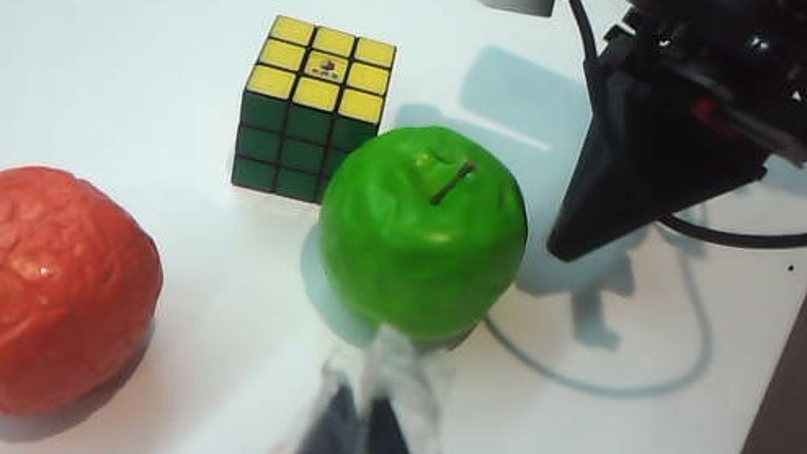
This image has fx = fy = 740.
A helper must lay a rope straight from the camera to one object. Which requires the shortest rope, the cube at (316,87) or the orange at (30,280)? The orange
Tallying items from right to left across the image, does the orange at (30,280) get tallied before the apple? No
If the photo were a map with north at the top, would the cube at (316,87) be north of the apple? Yes
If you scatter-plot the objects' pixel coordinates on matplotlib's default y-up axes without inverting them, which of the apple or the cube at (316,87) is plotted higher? The apple
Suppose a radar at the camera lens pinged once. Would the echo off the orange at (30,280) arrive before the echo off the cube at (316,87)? Yes
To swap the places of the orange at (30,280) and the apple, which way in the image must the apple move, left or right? Left
